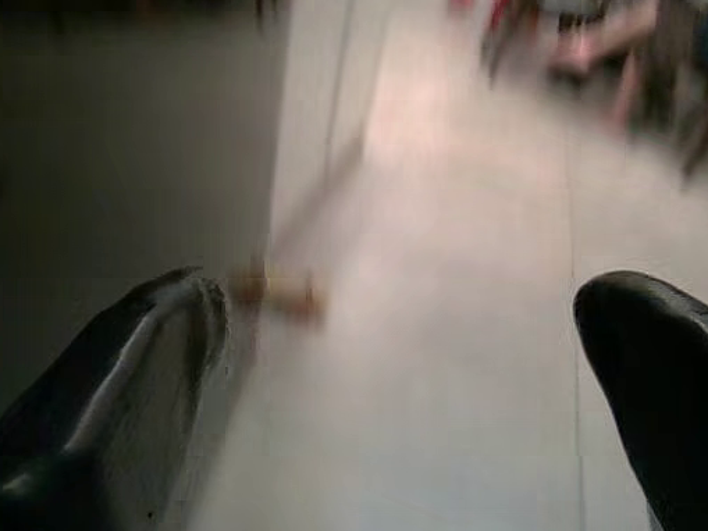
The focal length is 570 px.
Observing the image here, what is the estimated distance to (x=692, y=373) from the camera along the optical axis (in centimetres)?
7.3

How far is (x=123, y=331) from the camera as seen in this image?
0.073 meters

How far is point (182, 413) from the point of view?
8.6cm

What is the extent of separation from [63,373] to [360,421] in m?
0.885

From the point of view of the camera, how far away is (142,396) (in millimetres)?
70

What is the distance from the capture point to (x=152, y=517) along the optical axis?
7.5 cm

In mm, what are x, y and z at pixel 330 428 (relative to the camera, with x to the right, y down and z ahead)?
(-38, 260, 899)

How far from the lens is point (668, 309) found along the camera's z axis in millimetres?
80

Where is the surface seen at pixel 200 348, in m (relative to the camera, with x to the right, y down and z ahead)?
(-0.026, 0.014, 0.095)

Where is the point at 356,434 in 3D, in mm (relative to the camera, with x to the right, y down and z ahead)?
(4, 269, 902)

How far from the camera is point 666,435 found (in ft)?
0.255

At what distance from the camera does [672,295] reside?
8.3cm

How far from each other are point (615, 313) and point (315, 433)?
84.4 centimetres

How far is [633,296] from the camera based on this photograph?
0.287 ft
